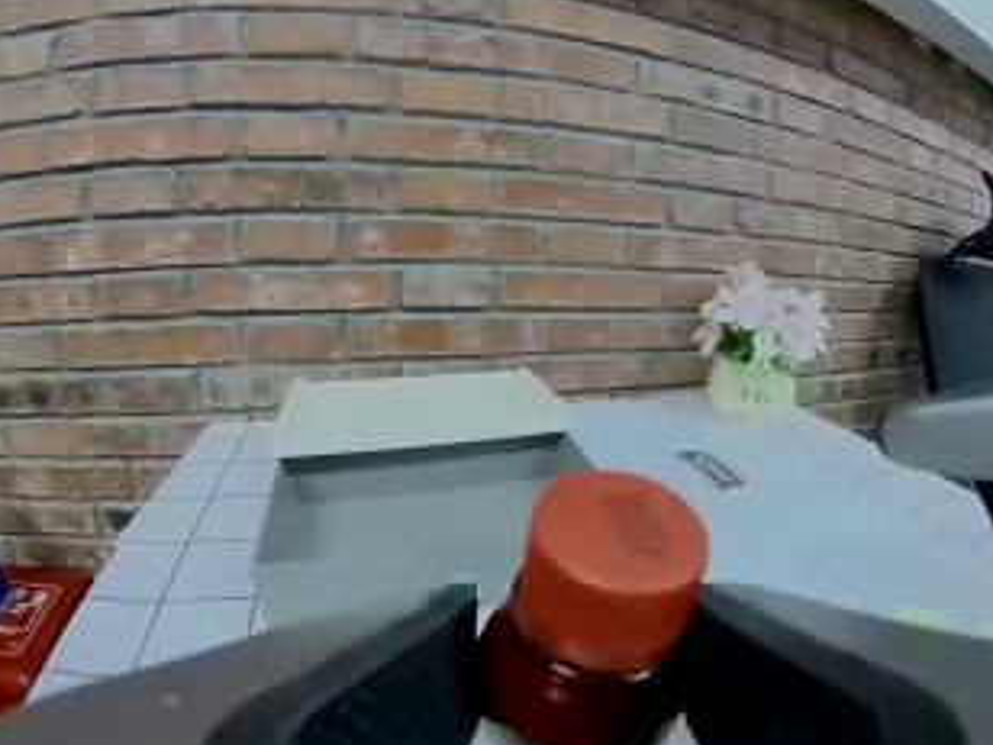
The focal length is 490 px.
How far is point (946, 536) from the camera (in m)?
0.371
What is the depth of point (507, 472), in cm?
43.3
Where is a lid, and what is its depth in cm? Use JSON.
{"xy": [617, 556], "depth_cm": 7.4}
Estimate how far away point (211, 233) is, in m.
0.481
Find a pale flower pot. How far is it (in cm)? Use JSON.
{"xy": [739, 388], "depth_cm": 63.9}
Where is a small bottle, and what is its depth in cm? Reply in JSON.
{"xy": [575, 659], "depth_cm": 7.5}
